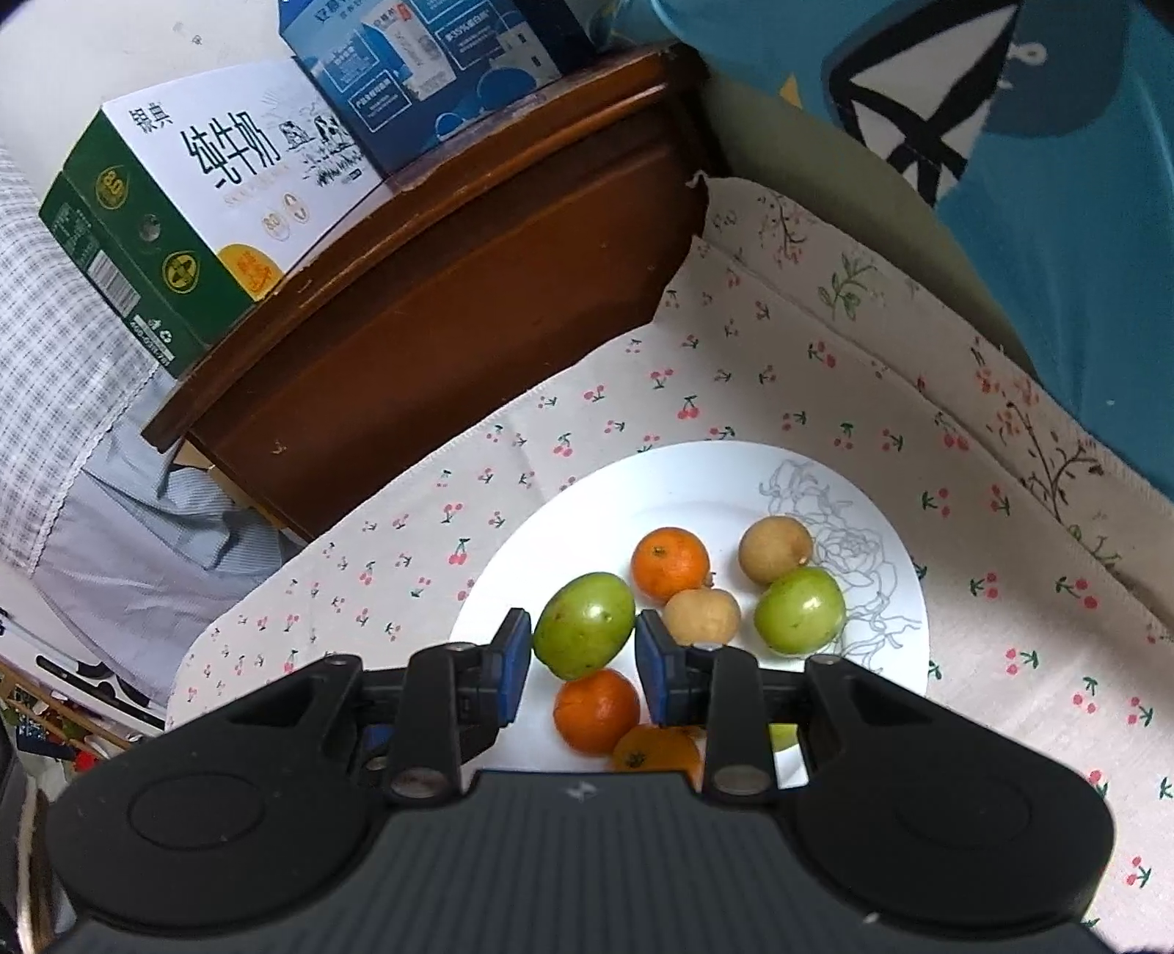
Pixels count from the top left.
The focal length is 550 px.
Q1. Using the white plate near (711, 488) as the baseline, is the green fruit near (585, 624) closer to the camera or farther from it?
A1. closer

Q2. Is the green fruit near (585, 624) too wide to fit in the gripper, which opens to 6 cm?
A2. no

